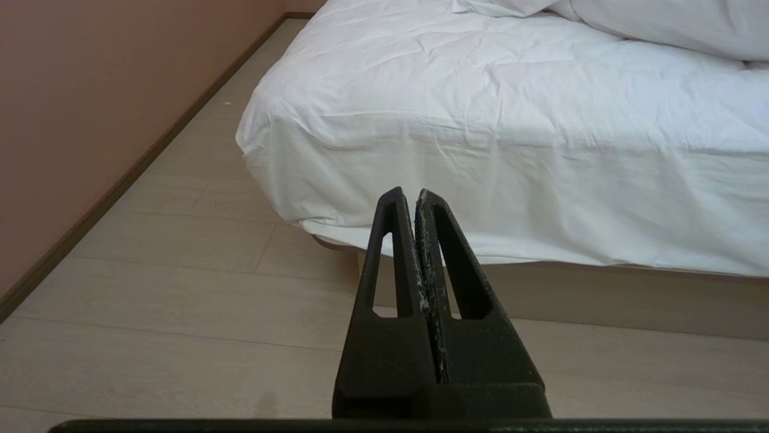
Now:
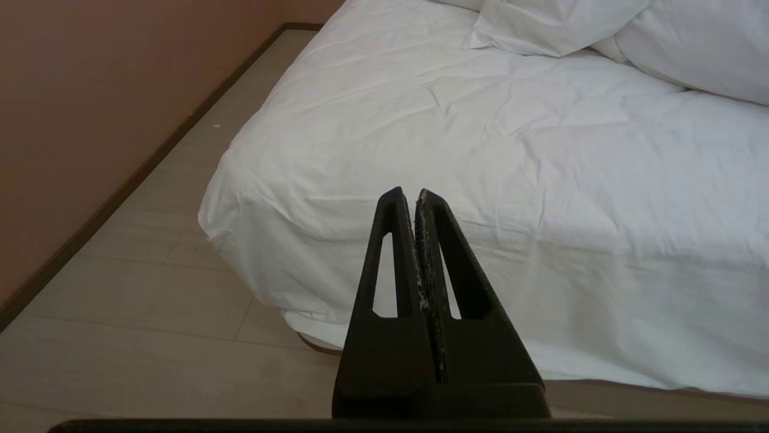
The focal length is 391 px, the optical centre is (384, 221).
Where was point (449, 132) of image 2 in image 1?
[430, 66]
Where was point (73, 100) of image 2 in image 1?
[107, 72]
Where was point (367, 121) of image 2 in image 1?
[367, 60]
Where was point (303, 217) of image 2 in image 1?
[319, 130]
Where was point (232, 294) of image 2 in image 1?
[250, 238]
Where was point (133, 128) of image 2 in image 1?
[156, 101]
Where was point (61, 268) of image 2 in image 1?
[99, 220]
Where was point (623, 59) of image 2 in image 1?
[577, 17]
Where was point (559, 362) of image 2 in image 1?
[519, 248]
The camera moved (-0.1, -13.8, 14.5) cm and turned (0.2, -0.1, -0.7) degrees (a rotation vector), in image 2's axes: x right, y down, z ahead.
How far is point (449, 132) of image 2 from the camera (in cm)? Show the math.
Match in image 1: (430, 66)
Lens distortion: small
Corrected for the turn = (430, 66) rotated by (-0.2, 0.1, 0.7) degrees = (433, 68)
Disparity in y = 68 - 132 = -64 px
Pixels from centre = 68 - 221 = -153 px
Depth = (focal length * move down - pixels from centre * move ahead) / disparity = (391 * (-13.8) - (-153) * 14.5) / (-64) = (-5395.8 - (-2218.5)) / (-64) = -3177.3 / (-64) = 49.6 cm
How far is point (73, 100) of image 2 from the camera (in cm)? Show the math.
Match in image 1: (107, 72)
Lens distortion: small
Corrected for the turn = (107, 72) rotated by (-0.2, 0.1, 0.7) degrees = (110, 70)
Disparity in x = 110 - 73 = 37 px
Pixels from centre = 110 - 384 = -274 px
Depth = (focal length * move right - pixels from centre * move ahead) / disparity = (391 * (-0.1) - (-274) * 14.5) / 37 = (-39.1 - (-3973)) / 37 = 3933.9 / 37 = 106.3 cm
